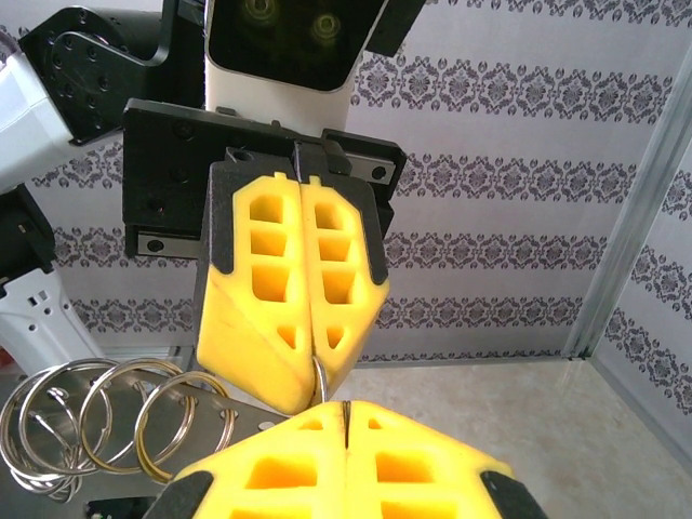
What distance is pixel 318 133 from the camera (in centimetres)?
16.2

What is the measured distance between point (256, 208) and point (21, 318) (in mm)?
348

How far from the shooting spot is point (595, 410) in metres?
0.71

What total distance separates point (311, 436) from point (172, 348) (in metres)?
0.77

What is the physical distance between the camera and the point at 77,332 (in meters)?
0.39

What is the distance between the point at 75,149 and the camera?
0.25 m

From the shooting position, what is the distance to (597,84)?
2.073ft

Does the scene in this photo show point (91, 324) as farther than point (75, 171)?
Yes

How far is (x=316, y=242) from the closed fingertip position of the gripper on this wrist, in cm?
5.0

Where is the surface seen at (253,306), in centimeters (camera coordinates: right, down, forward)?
(-2.2, 1.0, 10.3)

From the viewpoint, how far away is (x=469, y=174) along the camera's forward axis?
68.1cm

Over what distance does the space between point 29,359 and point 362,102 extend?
0.50m

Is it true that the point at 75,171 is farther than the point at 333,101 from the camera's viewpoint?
Yes

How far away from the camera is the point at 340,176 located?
0.14 m

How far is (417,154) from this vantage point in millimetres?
654

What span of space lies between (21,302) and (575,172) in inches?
30.07

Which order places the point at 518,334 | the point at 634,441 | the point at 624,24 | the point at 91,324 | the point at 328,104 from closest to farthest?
the point at 328,104, the point at 624,24, the point at 634,441, the point at 91,324, the point at 518,334

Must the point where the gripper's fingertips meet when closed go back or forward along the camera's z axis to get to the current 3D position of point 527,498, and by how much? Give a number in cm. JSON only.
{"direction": "back", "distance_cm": 3.6}

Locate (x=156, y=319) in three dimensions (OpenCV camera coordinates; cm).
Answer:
(-33.3, 9.7, 74.1)

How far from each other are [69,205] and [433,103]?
55.9 centimetres

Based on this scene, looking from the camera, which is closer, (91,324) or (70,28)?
(70,28)

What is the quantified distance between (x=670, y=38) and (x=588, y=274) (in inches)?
15.73

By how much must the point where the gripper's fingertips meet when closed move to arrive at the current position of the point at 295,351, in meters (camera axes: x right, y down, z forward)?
(-0.013, -0.014, 0.009)

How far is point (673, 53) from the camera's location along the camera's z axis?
62.1 cm

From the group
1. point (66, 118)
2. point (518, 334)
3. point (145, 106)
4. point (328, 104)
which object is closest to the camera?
point (145, 106)

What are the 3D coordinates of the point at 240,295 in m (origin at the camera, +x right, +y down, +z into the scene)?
(-0.026, 0.008, 0.103)

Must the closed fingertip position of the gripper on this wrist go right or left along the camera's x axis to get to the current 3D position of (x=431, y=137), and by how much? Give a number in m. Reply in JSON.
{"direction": "right", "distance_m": 0.129}
